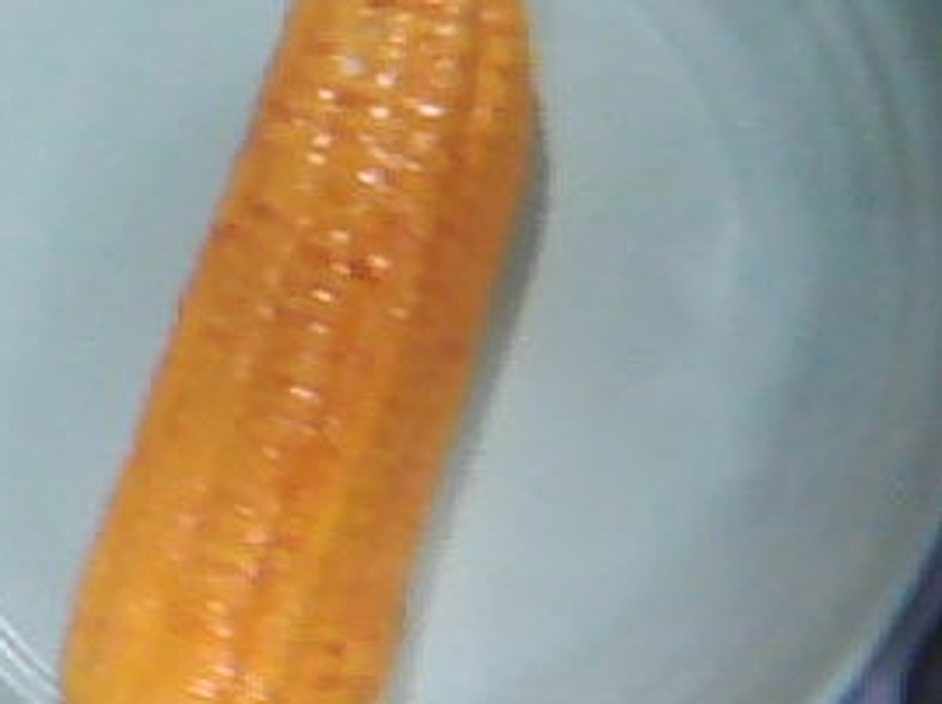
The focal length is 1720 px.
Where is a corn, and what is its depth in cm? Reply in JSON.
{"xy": [239, 607], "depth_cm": 23.3}
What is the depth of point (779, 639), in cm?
24.6
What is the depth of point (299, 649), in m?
0.240
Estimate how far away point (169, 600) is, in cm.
23.1
